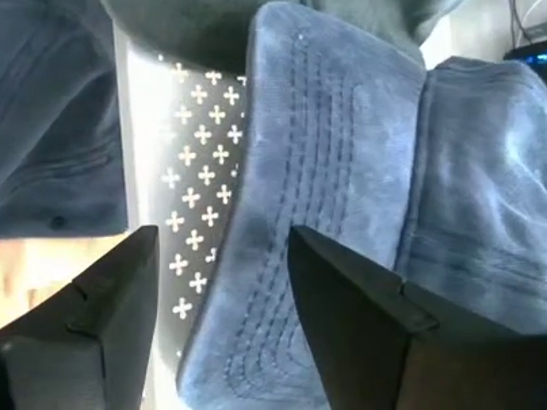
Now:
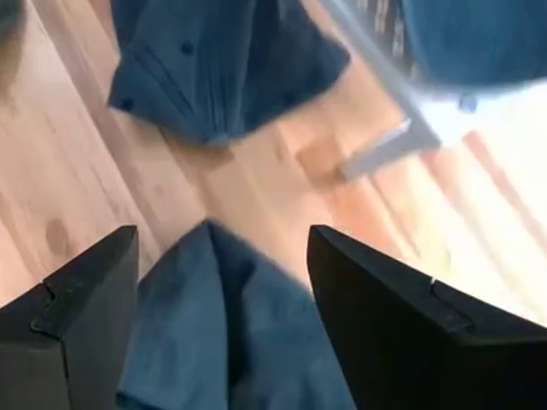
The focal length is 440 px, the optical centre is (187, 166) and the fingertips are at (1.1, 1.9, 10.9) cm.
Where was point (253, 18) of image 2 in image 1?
[68, 105]
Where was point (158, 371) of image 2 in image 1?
out of view
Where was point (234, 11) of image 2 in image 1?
[46, 85]
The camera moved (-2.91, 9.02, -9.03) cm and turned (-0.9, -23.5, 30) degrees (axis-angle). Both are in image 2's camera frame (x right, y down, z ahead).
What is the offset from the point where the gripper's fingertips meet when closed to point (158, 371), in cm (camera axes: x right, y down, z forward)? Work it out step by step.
Match in image 1: out of view, so can't triangulate
Depth by eye: about 25.2 cm
Right of the camera = (x - centre x) * depth / focal length = (158 - 187) * 25.2 / 440 = -1.7 cm
Down from the camera = (y - centre y) * depth / focal length = (371 - 166) * 25.2 / 440 = 11.7 cm
Offset = (right, down, depth) - fingertips = (-1.7, 11.7, 25.2) - (1.1, 1.9, 10.9) = (-2.8, 9.8, 14.3) cm
If I closed now, would that point be between the fingertips? no
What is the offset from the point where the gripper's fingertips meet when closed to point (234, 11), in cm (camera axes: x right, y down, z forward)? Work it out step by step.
Match in image 1: (46, 85)
Lens distortion: small
Without the rotation = (46, 85) rotated by (0.9, 23.5, -30) degrees = (201, 115)
Parallax in y = 115 - 11 = 104 px
Pixels from centre = 115 - 166 = -51 px
Depth = (focal length * move down - pixels from centre * move ahead) / parallax = (440 * 9.02 - (-51) * (-9.03)) / 104 = (3968.8 - 460.53) / 104 = 3508.27 / 104 = 33.7 cm
Right of the camera = (x - centre x) * depth / focal length = (234 - 187) * 33.7 / 440 = 3.6 cm
Down from the camera = (y - centre y) * depth / focal length = (11 - 166) * 33.7 / 440 = -11.9 cm
Offset = (right, down, depth) - fingertips = (3.6, -11.9, 33.7) - (1.1, 1.9, 10.9) = (2.5, -13.8, 22.8) cm
If I closed now, would that point be between the fingertips? no
